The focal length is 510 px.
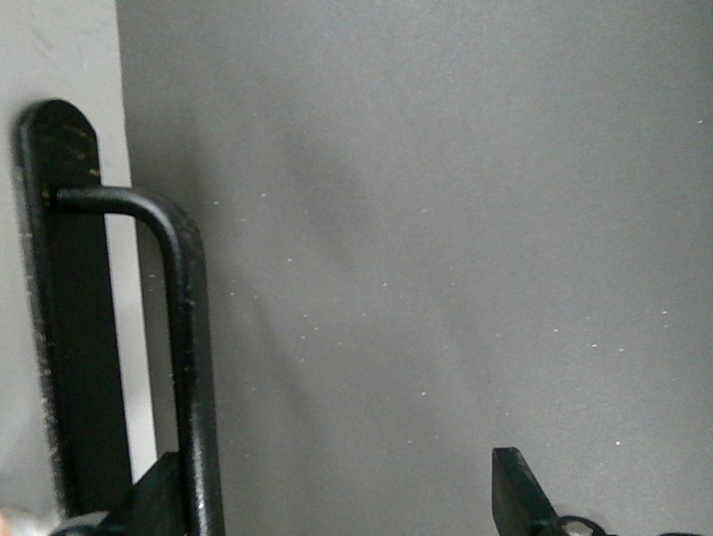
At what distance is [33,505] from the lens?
0.14 meters

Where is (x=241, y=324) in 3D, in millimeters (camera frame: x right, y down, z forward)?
(-65, 32, 293)

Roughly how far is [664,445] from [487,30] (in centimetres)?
25.1

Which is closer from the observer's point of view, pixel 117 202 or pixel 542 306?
pixel 117 202

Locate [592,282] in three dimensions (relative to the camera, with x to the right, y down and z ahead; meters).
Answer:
(0.129, 0.008, 0.273)

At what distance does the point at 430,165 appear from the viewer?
0.27 m

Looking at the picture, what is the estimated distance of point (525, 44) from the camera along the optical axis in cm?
26.1

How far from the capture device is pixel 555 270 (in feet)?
0.90

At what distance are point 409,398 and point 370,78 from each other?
0.580ft

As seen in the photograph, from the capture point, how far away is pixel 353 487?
0.30 meters

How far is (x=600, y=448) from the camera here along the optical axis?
28.5 cm

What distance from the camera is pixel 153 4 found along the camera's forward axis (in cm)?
27.4

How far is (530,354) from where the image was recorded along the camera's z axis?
0.28m

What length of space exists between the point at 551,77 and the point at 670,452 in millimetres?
221

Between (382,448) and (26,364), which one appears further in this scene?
(382,448)

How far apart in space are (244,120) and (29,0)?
0.14 metres

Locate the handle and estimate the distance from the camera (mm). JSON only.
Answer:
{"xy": [196, 365], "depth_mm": 130}
